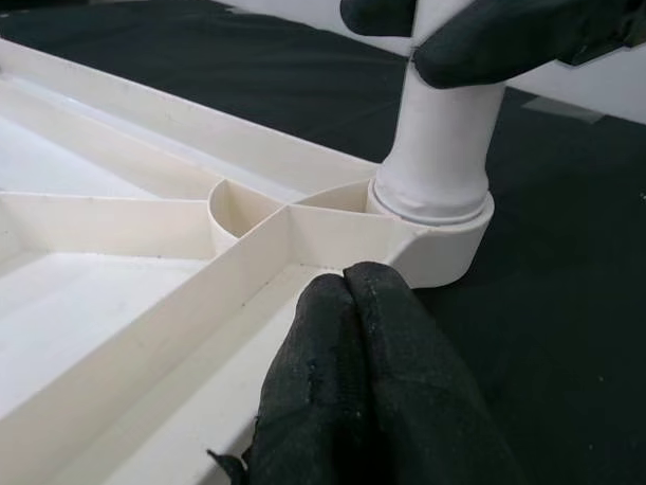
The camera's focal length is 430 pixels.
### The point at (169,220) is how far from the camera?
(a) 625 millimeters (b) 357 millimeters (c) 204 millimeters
c

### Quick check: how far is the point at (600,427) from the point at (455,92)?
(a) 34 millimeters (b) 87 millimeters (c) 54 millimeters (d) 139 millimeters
d

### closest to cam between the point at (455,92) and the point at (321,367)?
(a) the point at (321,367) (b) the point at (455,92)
a

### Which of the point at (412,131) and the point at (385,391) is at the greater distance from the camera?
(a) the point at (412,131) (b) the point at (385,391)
a

